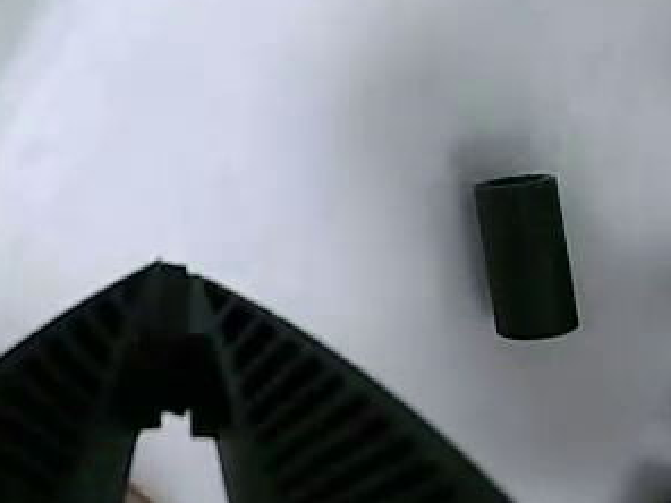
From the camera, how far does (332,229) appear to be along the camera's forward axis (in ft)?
0.765

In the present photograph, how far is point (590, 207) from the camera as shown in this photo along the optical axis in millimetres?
242

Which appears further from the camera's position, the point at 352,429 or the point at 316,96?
the point at 316,96

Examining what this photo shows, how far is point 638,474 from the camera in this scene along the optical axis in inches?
9.86

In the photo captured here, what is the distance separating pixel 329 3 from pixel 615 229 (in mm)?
84

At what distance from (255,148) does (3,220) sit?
0.058 metres

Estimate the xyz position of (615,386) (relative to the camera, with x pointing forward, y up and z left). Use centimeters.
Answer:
(24.7, -3.0, -6.4)

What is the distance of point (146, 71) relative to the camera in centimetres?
22.2

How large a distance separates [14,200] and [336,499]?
149mm

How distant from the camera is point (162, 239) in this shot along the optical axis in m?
0.227

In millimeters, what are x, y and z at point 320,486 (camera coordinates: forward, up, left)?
(95, -21, 1)

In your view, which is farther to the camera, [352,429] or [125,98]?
[125,98]

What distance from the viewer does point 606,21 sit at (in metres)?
0.239

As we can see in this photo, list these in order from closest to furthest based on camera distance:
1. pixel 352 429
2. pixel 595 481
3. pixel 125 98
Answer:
pixel 352 429
pixel 125 98
pixel 595 481

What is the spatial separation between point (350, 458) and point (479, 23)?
0.156 meters

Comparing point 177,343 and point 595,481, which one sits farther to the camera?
point 595,481

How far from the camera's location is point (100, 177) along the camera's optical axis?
223 mm

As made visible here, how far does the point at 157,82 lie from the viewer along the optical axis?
223 millimetres

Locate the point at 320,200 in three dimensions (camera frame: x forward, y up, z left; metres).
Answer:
(0.232, 0.012, 0.003)

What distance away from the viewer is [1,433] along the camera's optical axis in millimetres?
99

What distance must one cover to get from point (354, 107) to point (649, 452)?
4.13 inches

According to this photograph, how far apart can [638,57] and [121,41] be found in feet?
0.389

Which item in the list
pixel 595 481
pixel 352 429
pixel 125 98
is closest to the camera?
pixel 352 429
